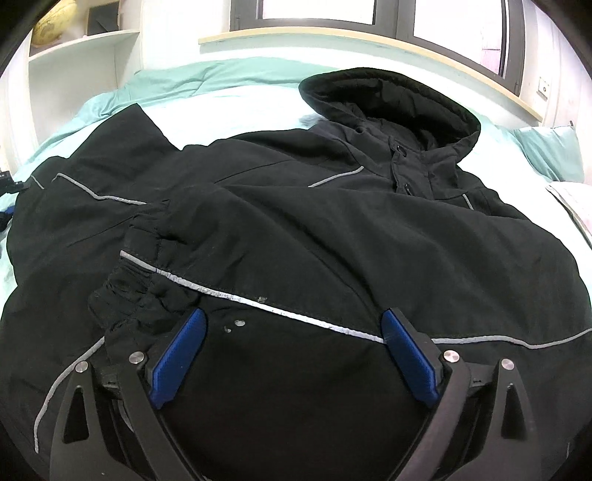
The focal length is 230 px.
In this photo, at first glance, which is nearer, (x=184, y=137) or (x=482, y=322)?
(x=482, y=322)

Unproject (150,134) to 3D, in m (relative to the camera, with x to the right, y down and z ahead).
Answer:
(-0.161, -0.124, 0.188)

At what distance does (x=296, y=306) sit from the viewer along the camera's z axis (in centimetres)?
10.8

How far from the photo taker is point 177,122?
1.037 ft

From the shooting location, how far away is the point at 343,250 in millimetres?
121

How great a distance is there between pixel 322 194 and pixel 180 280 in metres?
0.097

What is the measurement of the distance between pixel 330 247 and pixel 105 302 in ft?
0.443

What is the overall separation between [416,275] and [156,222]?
0.161m

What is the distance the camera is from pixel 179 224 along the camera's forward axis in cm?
12.2

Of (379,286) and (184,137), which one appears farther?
(184,137)

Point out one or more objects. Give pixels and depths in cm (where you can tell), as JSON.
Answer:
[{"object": "mint-green duvet", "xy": [229, 107], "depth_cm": 36.3}, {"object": "pale green pillow", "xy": [551, 152]}, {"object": "black hooded jacket", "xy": [333, 222], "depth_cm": 12.6}, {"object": "elastic cuff", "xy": [136, 269], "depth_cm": 10.7}]

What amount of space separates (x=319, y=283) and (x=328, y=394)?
2.14 inches

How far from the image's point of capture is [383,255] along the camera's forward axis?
4.72 inches

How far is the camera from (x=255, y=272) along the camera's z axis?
114 millimetres

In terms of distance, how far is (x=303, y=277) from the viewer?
114 millimetres

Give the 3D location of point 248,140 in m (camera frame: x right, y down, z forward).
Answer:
(-0.051, -0.113, 0.218)

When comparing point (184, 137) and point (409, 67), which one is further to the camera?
point (409, 67)

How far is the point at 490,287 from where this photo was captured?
0.108 metres
